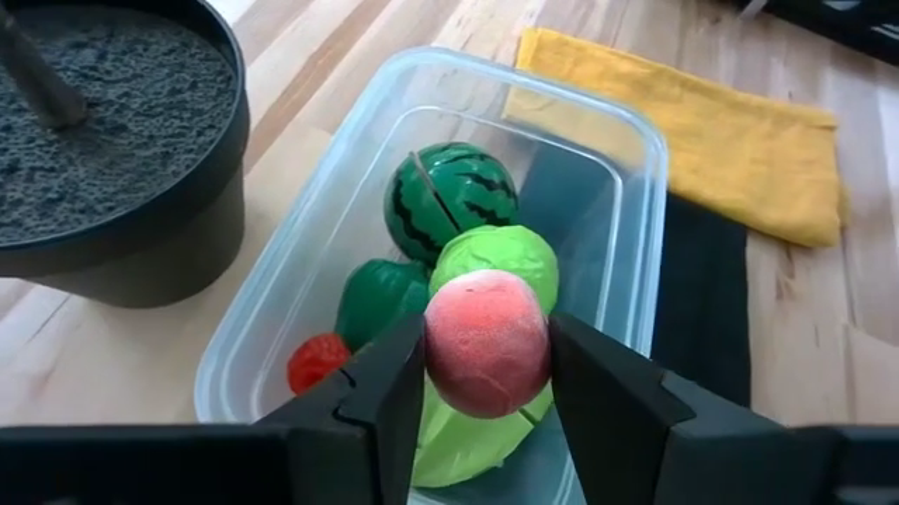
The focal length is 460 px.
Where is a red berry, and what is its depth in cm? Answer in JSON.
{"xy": [316, 361], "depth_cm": 16.8}
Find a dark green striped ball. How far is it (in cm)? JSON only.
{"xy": [450, 197], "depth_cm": 19.1}
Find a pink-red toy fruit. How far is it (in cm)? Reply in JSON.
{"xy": [483, 386], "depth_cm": 9.4}
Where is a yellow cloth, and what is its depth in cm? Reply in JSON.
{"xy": [703, 133], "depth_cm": 31.8}
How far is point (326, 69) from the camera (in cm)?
29.1
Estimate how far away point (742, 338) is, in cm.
24.2
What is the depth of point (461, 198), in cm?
19.1
